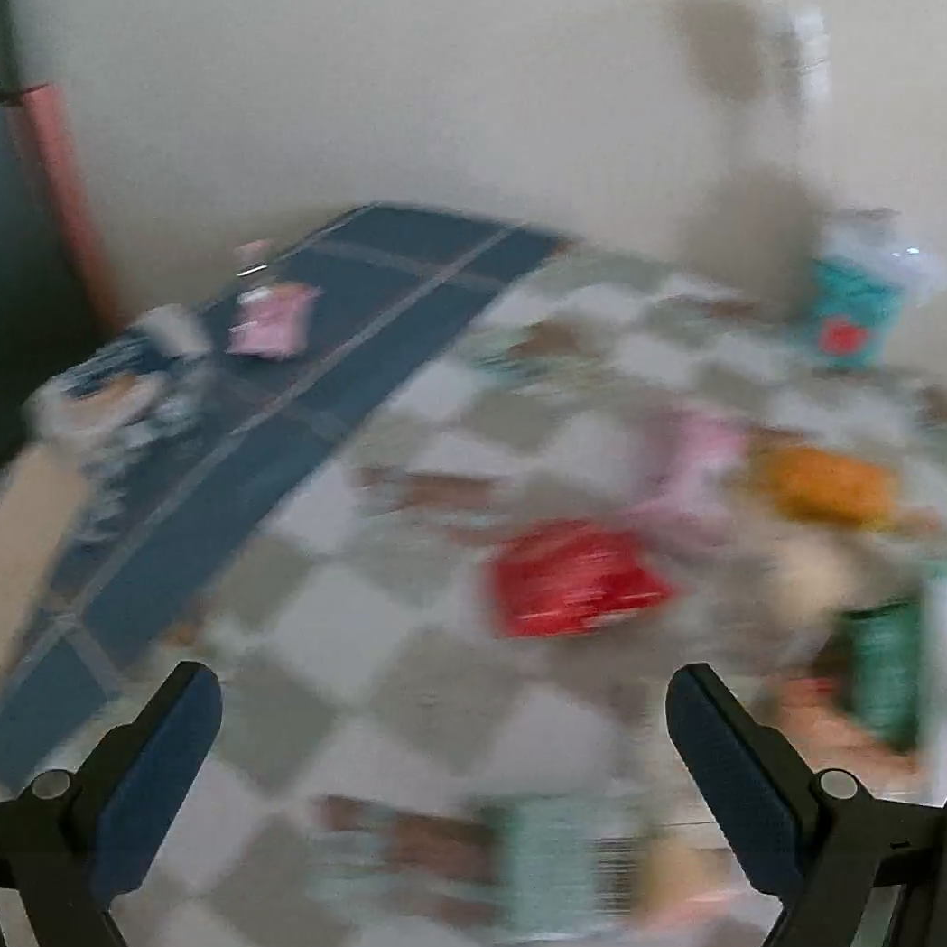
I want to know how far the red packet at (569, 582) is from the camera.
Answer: approximately 24.3 centimeters
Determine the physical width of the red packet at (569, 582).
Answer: approximately 7.8 centimeters
